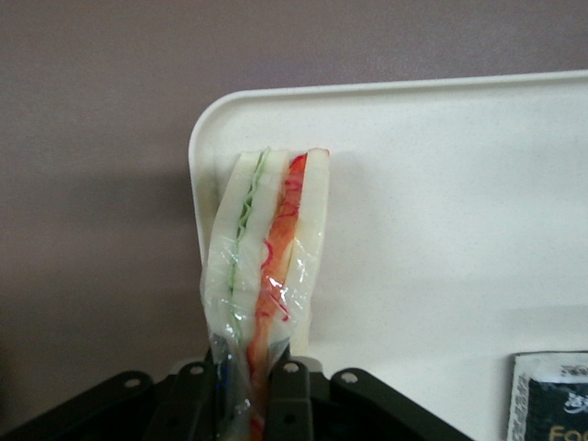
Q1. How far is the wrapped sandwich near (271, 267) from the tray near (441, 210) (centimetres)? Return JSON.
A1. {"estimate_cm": 11.7}

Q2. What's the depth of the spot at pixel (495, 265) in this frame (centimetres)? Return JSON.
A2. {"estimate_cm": 21.0}

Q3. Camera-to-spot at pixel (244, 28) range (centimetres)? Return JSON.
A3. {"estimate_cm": 19.0}

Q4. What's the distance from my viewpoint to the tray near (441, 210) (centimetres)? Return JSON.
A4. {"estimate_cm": 20.4}

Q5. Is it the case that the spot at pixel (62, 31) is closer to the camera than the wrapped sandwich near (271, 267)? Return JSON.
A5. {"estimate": false}

